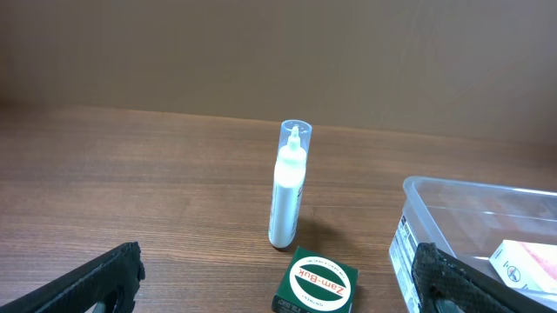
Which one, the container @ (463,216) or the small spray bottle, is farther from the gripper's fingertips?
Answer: container
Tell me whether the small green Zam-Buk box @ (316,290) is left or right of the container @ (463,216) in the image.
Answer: left
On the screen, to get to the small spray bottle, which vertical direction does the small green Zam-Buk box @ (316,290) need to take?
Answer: up
